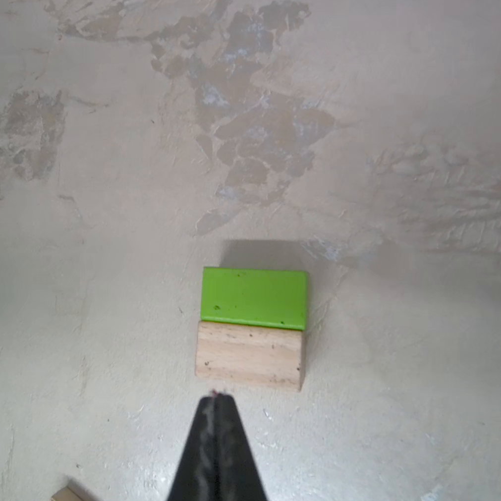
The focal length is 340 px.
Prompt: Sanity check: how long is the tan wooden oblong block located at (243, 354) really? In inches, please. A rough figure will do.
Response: 2 in

